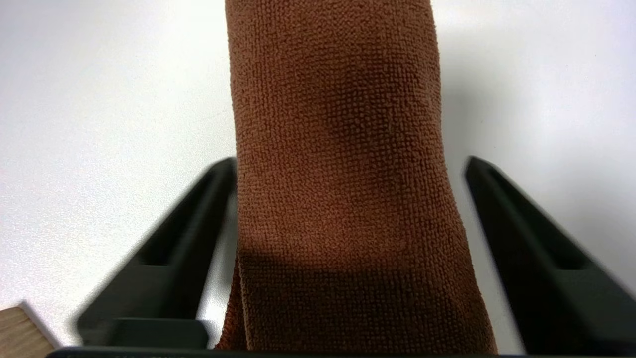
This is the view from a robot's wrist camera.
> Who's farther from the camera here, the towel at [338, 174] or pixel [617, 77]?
Pixel [617, 77].
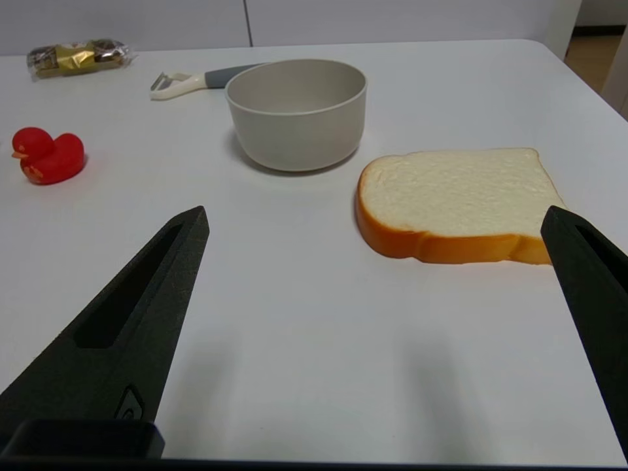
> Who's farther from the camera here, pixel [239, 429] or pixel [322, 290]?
Pixel [322, 290].
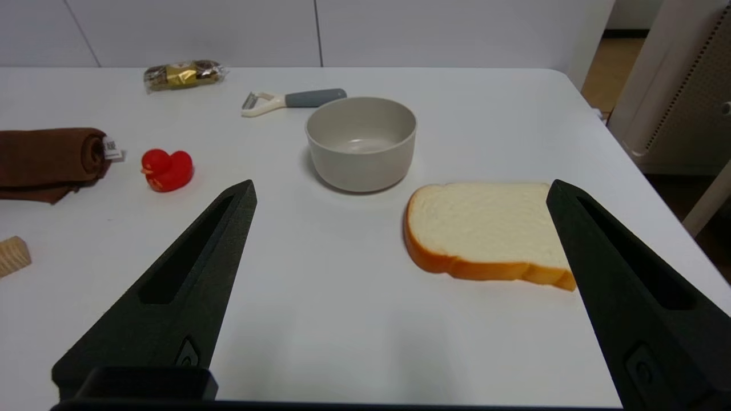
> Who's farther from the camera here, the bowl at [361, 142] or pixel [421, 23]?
Pixel [421, 23].
